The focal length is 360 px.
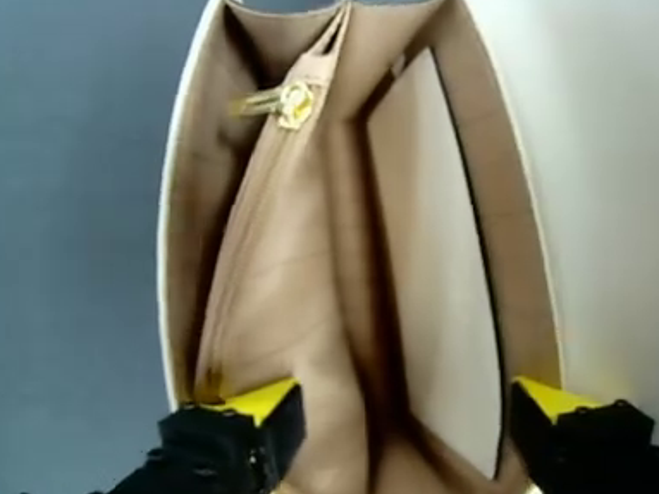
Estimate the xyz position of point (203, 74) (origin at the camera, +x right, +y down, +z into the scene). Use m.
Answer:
(-0.036, -0.045, 0.087)

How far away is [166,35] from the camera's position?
0.513 feet

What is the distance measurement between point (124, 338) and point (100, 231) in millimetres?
50

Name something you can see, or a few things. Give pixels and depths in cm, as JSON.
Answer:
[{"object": "gold clasp", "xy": [293, 102], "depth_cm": 9.3}]

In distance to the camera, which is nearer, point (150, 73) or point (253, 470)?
point (253, 470)

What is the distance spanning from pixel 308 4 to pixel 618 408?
0.811 ft

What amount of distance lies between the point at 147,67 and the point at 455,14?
5.77 inches

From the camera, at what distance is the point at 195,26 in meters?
0.163

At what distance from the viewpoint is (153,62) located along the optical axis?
0.155 meters

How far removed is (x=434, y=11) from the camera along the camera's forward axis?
106 mm

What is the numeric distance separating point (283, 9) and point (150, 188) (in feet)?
0.420

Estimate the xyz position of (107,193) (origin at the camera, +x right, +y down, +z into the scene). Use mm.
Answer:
(-107, -24, 149)

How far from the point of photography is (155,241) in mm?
160

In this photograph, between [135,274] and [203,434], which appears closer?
[203,434]

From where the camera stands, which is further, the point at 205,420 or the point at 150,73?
the point at 150,73

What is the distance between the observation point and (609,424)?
0.054 metres

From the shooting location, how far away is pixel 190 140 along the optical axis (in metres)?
0.089

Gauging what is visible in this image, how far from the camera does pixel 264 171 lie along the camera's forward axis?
0.309ft
